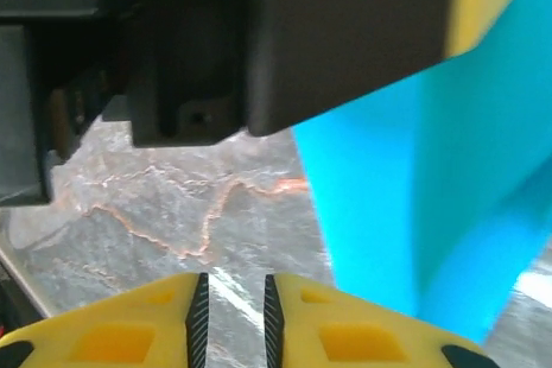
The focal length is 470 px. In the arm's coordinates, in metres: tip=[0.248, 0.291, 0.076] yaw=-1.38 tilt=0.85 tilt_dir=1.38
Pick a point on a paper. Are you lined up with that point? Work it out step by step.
Paper: pixel (445, 182)
Where the gripper would land if lowered straight down: (387, 215)
Offset right in the picture ~ 0.016 m
Offset up in the picture ~ 0.014 m
Picture right, in the arm's axes = (cos(yaw), sin(yaw)) = (cos(-1.38), sin(-1.38)) = (0.190, -0.982)
Picture up, in the arm's axes = (-sin(yaw), cos(yaw)) = (0.982, 0.190)
Move = offset right * picture right + offset up * picture up = 0.016 * (0.190, -0.982) + 0.014 * (0.982, 0.190) = (0.017, -0.013) m
New position = tip + move = (0.248, 0.291) + (0.017, -0.013) = (0.265, 0.278) m
Distance to move = sqrt(0.017**2 + (-0.013)**2) = 0.021 m
Lined up (within 0.02 m)? 0.021 >= 0.02, so no
